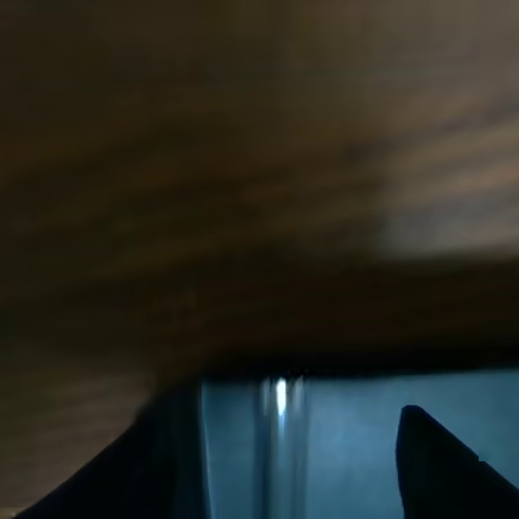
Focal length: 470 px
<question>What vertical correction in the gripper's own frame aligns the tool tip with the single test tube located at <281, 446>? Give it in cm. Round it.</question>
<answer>Down 5 centimeters.</answer>
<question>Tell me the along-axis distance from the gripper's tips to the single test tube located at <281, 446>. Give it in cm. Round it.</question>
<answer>4 centimeters.</answer>
